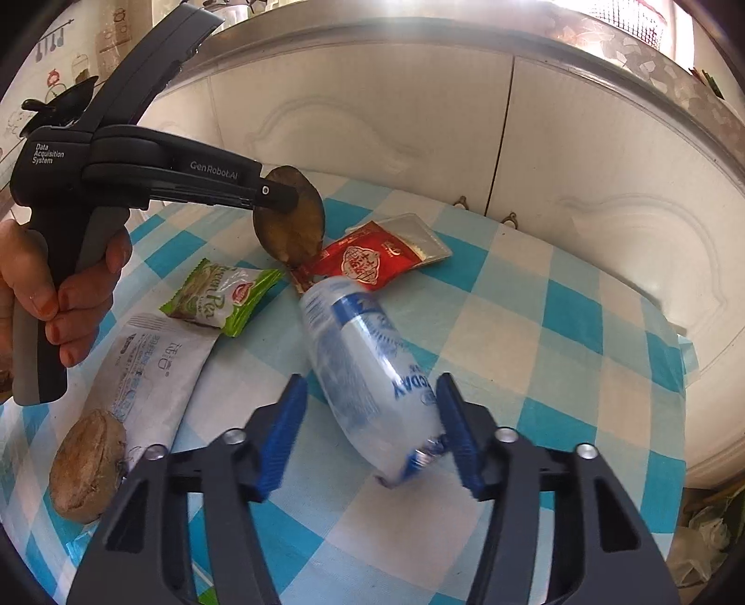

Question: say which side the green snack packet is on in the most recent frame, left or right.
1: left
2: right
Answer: 1

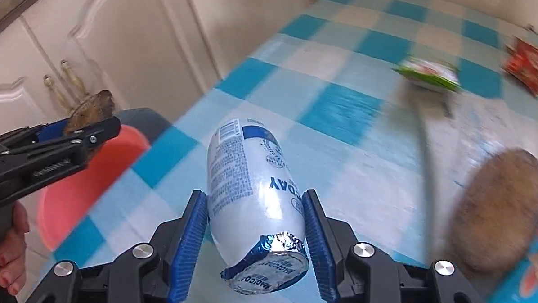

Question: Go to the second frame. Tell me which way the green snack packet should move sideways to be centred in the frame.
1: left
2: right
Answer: 1

